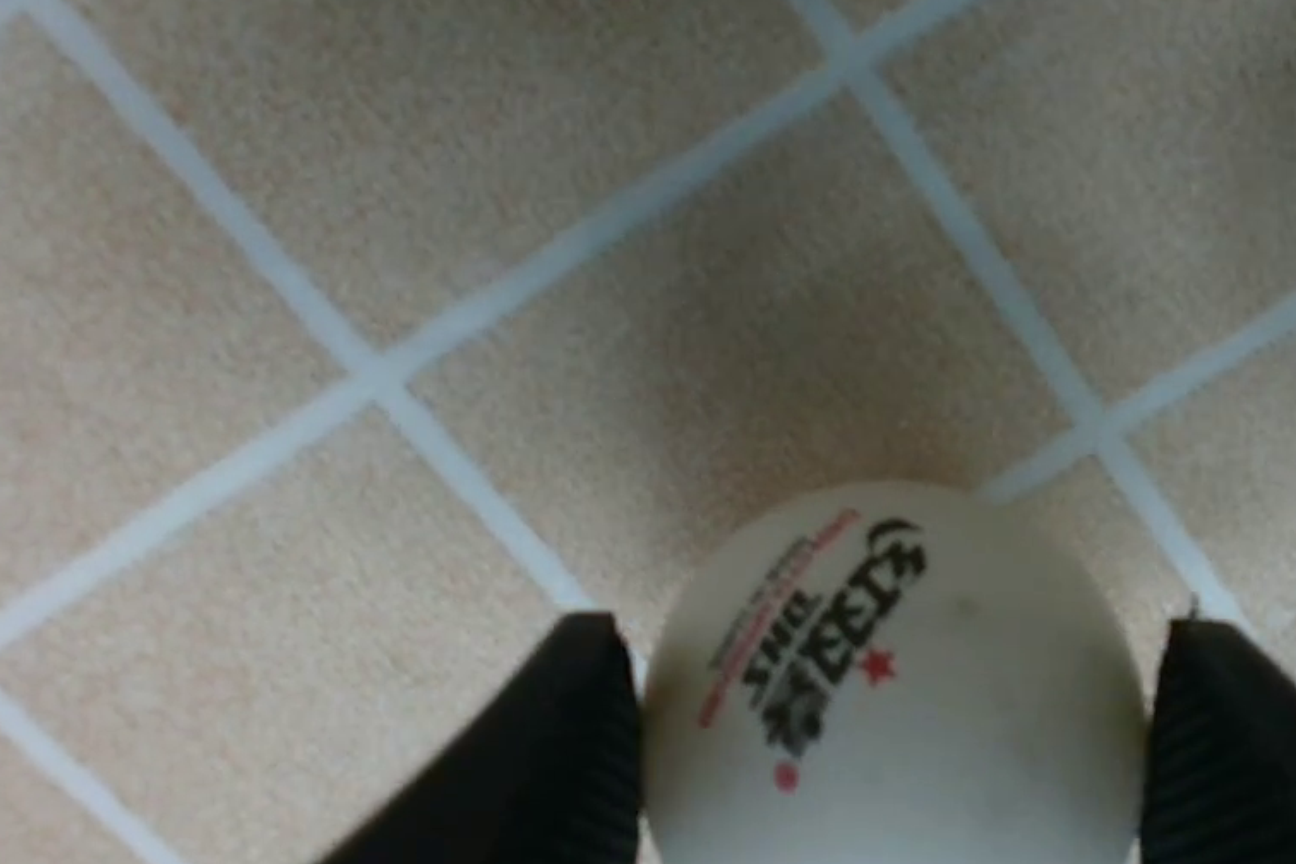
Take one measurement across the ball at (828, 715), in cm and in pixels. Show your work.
Actual size ~ 3.6 cm
Endpoints: (643, 715), (1144, 715)
Size in pixels = 1144 - 643 = 501 px
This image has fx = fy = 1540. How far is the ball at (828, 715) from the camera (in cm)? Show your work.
Depth = focal length * actual size / size in pixels = 1540 * 3.6 / 501 = 11.1 cm
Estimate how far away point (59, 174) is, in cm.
12.2
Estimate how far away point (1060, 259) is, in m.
0.129
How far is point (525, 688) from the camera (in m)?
0.102
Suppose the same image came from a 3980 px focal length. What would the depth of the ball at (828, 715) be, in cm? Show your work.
Depth = focal length * actual size / size in pixels = 3980 * 3.6 / 501 = 28.6 cm
